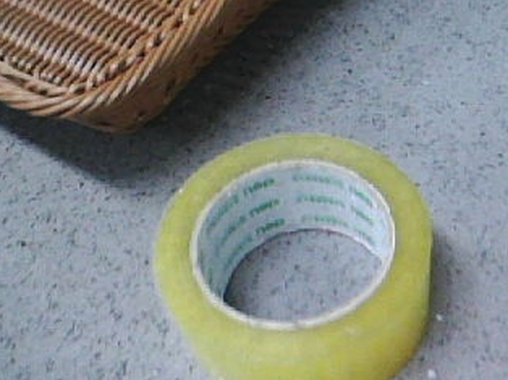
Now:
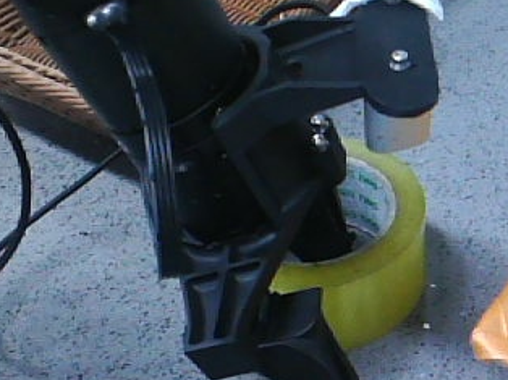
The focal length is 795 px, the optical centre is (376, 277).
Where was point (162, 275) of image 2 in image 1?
moved
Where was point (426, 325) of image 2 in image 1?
[431, 373]
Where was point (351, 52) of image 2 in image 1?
moved
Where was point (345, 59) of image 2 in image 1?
moved
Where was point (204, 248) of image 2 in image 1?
moved
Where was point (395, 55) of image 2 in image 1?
moved
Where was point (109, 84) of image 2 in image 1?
moved
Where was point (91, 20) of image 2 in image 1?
moved
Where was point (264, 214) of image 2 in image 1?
moved
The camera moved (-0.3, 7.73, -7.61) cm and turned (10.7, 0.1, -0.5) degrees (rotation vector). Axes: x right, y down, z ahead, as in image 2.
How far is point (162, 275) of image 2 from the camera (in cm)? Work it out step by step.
In image 1: it moved, so can't triangulate
Depth by eye ~ 27.5 cm
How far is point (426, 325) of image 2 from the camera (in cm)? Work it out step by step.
In image 1: (431, 373)
Lens distortion: small
With the camera's turn undone = (431, 373) rotated by (-10.7, -0.1, 0.5) degrees = (430, 529)
Disparity in y = 529 - 325 = 204 px
Pixels from centre = 529 - 277 = 252 px
Depth = (focal length * move down - pixels from centre * move ahead) / disparity = (795 * 7.73 - 252 * (-7.61)) / 204 = (6145.35 - (-1917.72)) / 204 = 8063.07 / 204 = 39.5 cm
